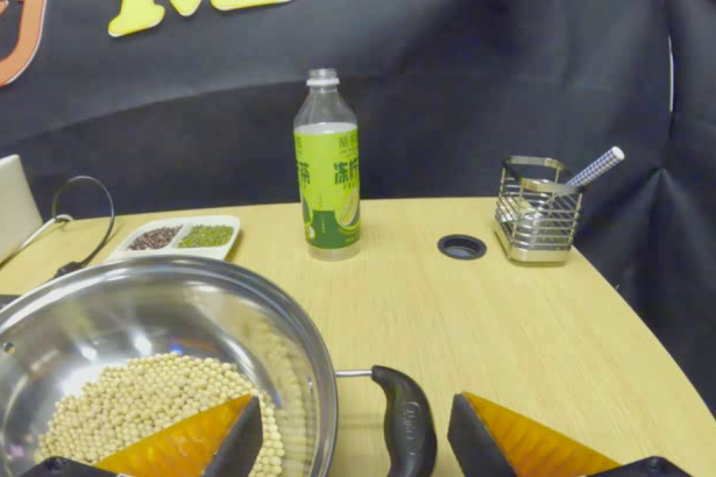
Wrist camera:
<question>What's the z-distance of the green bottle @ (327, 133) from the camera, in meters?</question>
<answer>The camera is 0.327 m from the green bottle @ (327, 133).</answer>
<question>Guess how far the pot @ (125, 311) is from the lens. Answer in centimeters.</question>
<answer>25.2 cm or so.</answer>
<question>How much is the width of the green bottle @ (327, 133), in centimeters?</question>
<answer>My estimate is 5.9 cm.</answer>
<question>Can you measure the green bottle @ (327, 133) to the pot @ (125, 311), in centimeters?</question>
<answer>24.9 cm</answer>
